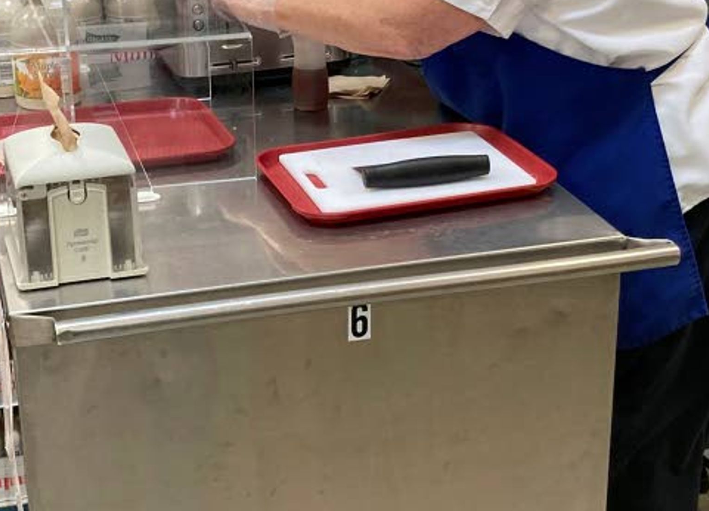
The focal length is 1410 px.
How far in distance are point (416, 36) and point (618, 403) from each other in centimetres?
76

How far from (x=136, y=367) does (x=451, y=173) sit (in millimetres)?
518

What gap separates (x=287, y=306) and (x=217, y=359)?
116mm

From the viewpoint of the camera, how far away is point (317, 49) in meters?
2.26

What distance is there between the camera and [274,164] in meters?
1.97

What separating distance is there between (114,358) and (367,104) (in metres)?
0.85

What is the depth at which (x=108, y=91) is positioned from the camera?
2019mm

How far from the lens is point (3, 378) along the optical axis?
2372 mm

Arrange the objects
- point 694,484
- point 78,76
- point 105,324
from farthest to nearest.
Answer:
point 694,484, point 78,76, point 105,324

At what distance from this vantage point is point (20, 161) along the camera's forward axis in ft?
5.32

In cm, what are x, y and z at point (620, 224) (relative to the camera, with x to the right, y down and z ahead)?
(39, -5, 210)

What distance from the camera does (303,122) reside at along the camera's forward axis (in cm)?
226

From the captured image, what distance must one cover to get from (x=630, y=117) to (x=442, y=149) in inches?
11.5

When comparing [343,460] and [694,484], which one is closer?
[343,460]

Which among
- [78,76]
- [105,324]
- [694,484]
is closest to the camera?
[105,324]

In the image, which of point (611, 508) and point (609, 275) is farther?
point (611, 508)

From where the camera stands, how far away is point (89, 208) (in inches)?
64.0

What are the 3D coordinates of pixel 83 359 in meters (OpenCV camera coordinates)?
(-0.32, 0.12, 1.65)

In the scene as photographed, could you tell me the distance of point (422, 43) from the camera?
76.0 inches

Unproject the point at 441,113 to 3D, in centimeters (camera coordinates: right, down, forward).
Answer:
(14, -23, 233)

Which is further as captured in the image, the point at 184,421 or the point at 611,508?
the point at 611,508

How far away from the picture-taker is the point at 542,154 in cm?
212

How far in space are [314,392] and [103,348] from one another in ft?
0.92
